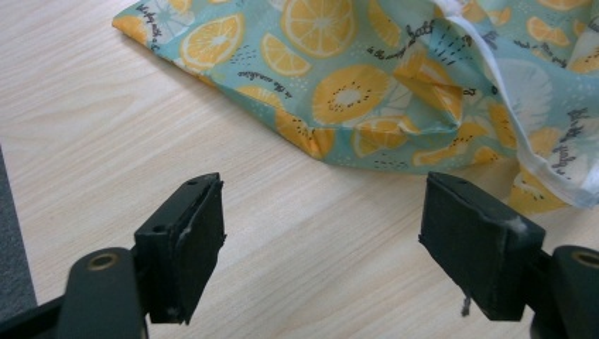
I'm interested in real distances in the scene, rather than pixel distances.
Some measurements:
how far the spot at pixel column 273, row 74 from the spot at pixel column 249, row 160
Answer:
55 millimetres
How much distance lies between the spot at pixel column 568, row 157 and the spot at pixel column 273, row 232, point to point?
Answer:
128 millimetres
Determine the distance from the spot at pixel column 17, row 290 to the spot at pixel column 228, row 43.
Answer:
175 millimetres
Can you see whether the spot at pixel column 568, row 157 or the spot at pixel column 273, row 74 is farther from the camera?
Answer:
The spot at pixel column 273, row 74
Out of the spot at pixel column 228, row 43 and the spot at pixel column 271, row 199, which is closer in?
Answer:
The spot at pixel column 271, row 199
